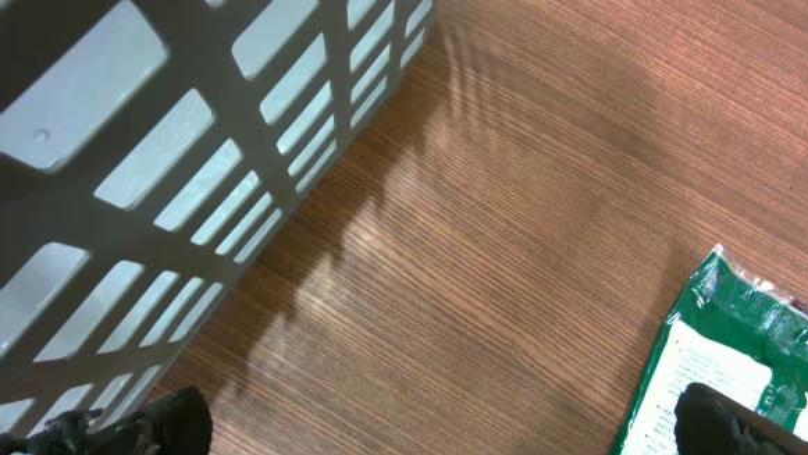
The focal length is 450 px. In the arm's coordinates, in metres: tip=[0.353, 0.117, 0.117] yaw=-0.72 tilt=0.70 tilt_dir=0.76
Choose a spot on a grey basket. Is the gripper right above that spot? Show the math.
Grey basket: pixel (209, 138)
Going straight down, the gripper lands at: (421, 383)
Error right in the image ≈ -0.054 m
Error up in the image ≈ 0.058 m
Image right, in the arm's axes = (cos(yaw), sin(yaw)) = (cos(-0.72), sin(-0.72)) = (0.752, -0.659)
Image up, in the arm's axes = (-sin(yaw), cos(yaw)) = (0.659, 0.752)
Move = error right · image right + error up · image up = -0.054 · (0.752, -0.659) + 0.058 · (0.659, 0.752) = (-0.002, 0.079) m
Goal = tip + move = (0.353, 0.117) + (-0.002, 0.079) = (0.351, 0.196) m
Length of the move = √((-0.002)² + 0.079²) = 0.079 m
Lined up (within 0.02 m)? 0.079 ≥ 0.02, so no
